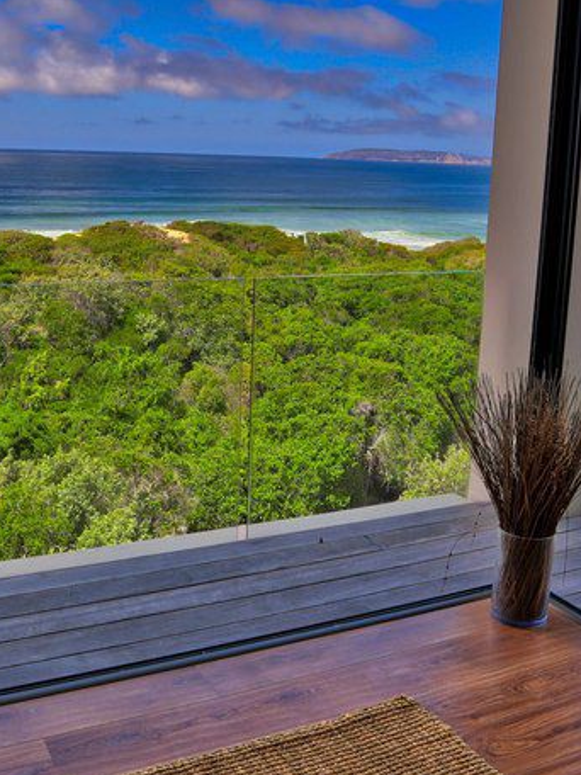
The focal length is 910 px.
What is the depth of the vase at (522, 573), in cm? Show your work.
Endpoints: (527, 537), (516, 627)
Actual size ~ 27.6 cm
Apparent size = sqrt((527 - 516)**2 + (627 - 537)**2) = 91 px
Distance = focal length * actual size / apparent size = 910 * 27.6 / 91 = 276.0 cm
